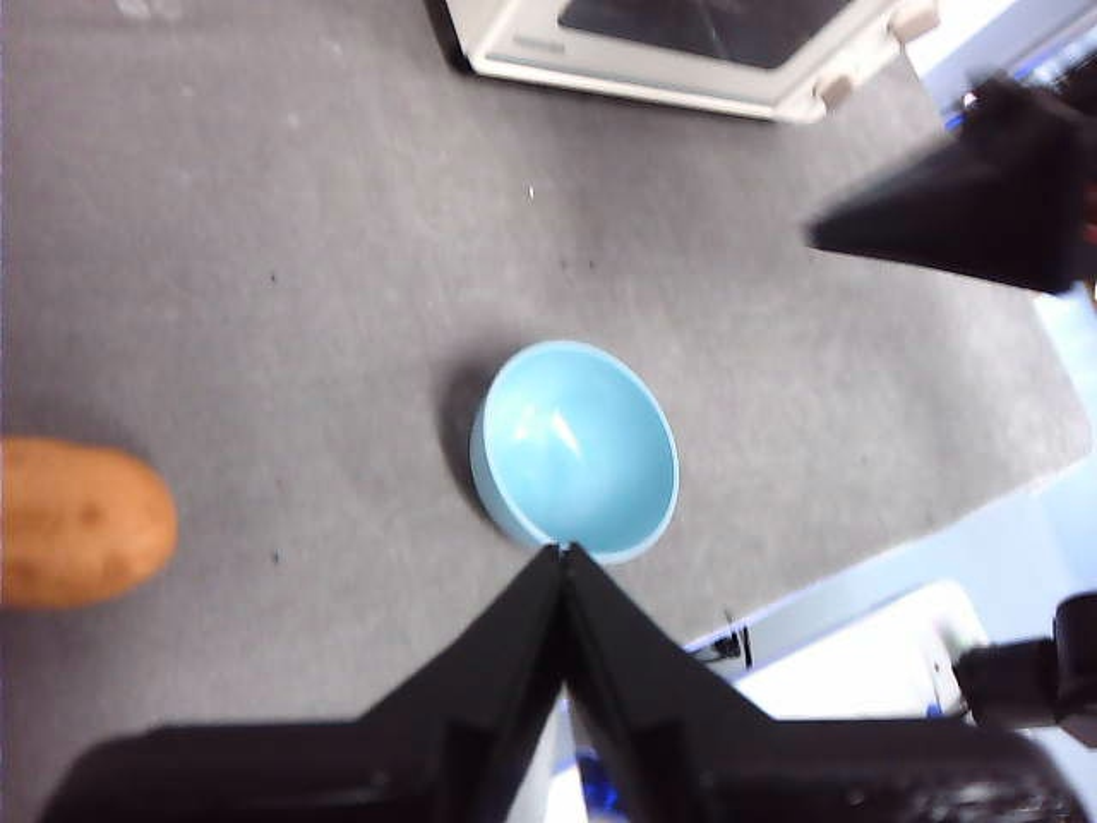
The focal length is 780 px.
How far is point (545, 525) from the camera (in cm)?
43.0
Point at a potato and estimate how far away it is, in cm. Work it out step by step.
Location: (89, 515)
Edge pixels: (87, 603), (89, 445)
Apparent size = sqrt((89 - 87)^2 + (603 - 445)^2) = 158 px
Physical size: about 5.7 cm
Depth = focal length * physical size / apparent size = 780 * 5.7 / 158 = 28.1 cm
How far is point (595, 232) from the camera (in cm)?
54.2
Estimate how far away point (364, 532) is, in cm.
38.2
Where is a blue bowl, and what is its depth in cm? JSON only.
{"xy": [573, 453], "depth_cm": 45.8}
